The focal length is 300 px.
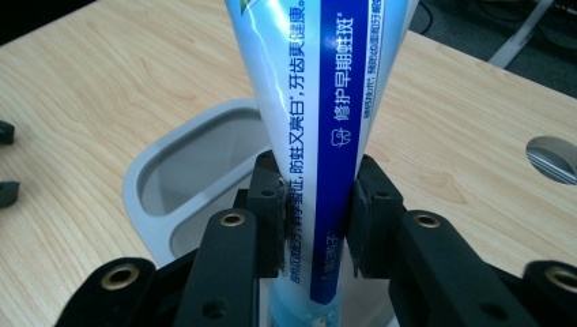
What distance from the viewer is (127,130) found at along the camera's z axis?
277 mm

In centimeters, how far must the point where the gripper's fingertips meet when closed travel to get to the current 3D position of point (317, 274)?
3.5

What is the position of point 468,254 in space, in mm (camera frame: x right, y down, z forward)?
(37, 19, 61)

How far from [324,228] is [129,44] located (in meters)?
0.36

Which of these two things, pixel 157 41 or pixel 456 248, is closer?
pixel 456 248

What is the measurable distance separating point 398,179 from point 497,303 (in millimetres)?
202

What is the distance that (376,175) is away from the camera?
0.281 ft

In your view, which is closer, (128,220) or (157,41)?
(128,220)

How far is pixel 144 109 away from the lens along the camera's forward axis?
28.9 cm

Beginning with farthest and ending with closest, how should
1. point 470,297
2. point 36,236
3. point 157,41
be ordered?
point 157,41 → point 36,236 → point 470,297

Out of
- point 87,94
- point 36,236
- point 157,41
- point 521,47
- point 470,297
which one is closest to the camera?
point 470,297

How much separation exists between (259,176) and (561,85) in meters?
1.61

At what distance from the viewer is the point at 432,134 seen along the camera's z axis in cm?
26.6

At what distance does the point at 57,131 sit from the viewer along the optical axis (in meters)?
0.28

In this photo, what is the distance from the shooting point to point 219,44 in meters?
0.34

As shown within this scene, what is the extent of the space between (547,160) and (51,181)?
0.43m

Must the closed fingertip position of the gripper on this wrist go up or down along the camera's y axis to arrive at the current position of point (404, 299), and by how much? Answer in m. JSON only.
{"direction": "down", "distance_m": 0.025}

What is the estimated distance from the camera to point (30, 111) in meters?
0.29

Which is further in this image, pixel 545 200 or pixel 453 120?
pixel 453 120

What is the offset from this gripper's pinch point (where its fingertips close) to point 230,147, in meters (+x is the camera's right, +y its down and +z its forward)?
(-0.036, -0.014, 0.027)

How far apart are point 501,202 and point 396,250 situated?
0.21 metres

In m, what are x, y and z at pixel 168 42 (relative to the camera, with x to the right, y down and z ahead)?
(-0.140, -0.140, 0.343)

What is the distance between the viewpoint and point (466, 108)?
0.922 feet

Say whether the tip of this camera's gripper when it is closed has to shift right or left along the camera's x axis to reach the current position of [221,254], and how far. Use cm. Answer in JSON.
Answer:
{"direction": "left", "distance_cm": 2.3}

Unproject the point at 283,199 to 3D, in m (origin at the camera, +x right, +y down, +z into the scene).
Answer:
(-0.001, 0.010, 0.081)

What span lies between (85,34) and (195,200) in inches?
14.33

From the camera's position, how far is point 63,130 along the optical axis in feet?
0.92
